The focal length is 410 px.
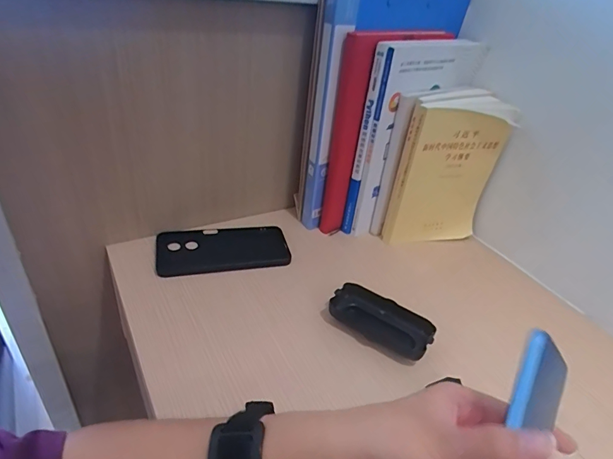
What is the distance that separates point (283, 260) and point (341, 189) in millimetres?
132

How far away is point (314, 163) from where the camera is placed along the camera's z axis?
0.54 m

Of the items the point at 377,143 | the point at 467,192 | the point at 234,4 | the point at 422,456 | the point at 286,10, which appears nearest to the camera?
the point at 422,456

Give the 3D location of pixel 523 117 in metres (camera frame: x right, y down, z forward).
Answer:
(0.297, -0.153, 0.554)

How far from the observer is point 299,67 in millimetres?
519

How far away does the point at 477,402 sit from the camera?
0.901ft

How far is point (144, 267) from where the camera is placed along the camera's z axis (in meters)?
0.47

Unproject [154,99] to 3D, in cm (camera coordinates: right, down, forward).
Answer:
(-18.0, -15.5, 48.1)

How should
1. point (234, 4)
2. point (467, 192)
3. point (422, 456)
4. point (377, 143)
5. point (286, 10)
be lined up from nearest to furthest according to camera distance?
point (422, 456), point (234, 4), point (286, 10), point (377, 143), point (467, 192)

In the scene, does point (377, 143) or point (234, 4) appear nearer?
point (234, 4)

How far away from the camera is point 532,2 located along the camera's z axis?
20.88 inches

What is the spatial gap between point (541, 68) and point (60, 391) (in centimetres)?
78.7

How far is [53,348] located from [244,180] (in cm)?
33.7

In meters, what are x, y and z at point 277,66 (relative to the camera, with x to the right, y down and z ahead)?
(-0.037, -0.207, 0.514)

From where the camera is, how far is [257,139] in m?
0.55

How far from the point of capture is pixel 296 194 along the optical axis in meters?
0.61

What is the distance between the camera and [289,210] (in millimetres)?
625

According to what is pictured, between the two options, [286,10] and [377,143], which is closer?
[286,10]

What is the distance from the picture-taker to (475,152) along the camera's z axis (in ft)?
1.77

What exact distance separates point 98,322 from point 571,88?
692mm

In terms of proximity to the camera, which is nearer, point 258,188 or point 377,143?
point 377,143

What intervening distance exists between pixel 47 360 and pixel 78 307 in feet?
0.31

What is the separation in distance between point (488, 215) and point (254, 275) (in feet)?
1.17
